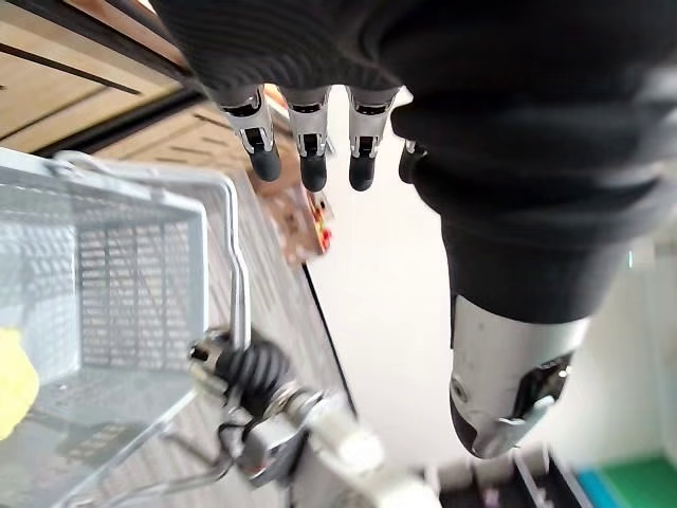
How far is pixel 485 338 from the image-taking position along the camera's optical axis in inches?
3.79

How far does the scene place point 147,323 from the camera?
0.476m

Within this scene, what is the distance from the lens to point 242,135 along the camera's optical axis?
0.147 meters

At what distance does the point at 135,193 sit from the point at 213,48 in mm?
351

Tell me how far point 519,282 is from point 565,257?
11mm

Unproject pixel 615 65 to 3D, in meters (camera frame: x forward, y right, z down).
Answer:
(0.044, 0.037, -0.027)

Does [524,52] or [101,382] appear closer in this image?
[524,52]

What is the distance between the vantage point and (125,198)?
35.9 centimetres

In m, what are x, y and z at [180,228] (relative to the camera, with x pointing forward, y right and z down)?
(0.477, -0.249, -0.053)

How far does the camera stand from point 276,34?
66 millimetres

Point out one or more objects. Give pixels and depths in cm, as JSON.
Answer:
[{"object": "basket", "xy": [117, 275], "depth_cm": 47.0}]

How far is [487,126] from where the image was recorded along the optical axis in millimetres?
54

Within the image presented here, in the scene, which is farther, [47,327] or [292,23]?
[47,327]

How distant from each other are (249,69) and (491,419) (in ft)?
0.445

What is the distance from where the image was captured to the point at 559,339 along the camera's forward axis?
0.084m

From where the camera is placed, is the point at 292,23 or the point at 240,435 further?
the point at 240,435

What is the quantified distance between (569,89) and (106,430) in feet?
1.548

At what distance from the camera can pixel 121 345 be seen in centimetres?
47.3
